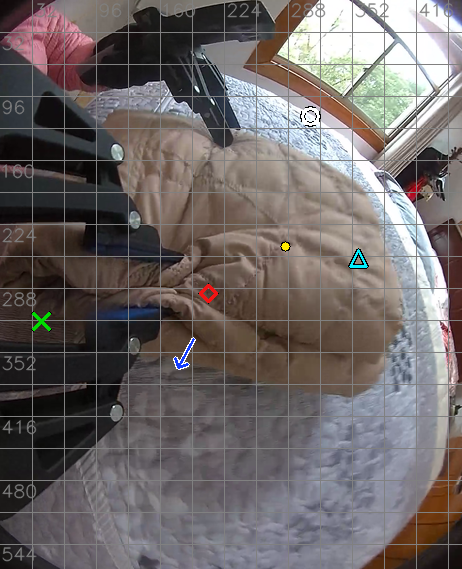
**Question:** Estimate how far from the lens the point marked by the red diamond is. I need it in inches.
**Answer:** That's 4.0 in.

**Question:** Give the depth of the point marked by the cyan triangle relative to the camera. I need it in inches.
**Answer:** Somewhere near 4.8 in.

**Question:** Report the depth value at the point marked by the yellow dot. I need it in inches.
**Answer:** It's about 4.5 in away.

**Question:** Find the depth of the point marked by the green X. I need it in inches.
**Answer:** Roughly 4.5 in from the viewpoint.

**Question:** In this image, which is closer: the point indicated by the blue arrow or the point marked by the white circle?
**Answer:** The point indicated by the blue arrow is nearer the lens.

